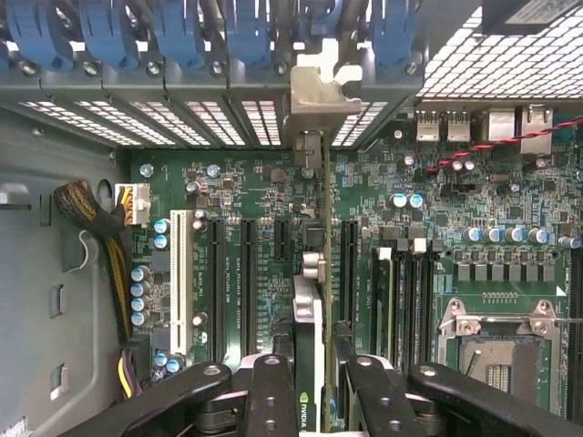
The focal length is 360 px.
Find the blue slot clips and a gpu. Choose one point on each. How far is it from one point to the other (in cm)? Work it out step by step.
Blue slot clips: at (174, 28), depth ≈ 9.8 cm
Gpu: at (311, 363), depth ≈ 13.9 cm
Gap in the image plane ≈ 11.5 cm
Depth gap = 13.9 - 9.8 = 4.1 cm
Distance = √(gap in the image plane² + depth gap²) = √(11.5² + 4.1²) = 12.2 cm
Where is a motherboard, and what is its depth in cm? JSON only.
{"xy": [438, 181], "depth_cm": 22.2}
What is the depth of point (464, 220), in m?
0.222
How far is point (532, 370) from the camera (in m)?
0.222
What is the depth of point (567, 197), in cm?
22.1
